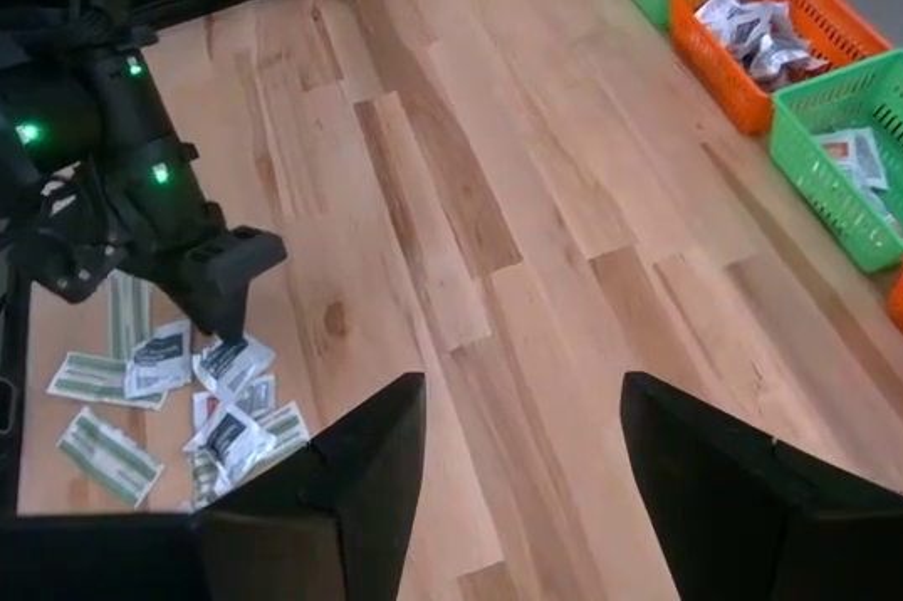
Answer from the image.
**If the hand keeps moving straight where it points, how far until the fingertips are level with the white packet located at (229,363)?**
26.9 centimetres

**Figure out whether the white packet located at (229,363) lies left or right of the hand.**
left

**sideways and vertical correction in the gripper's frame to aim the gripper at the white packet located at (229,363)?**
left: 20.0 centimetres and down: 13.3 centimetres

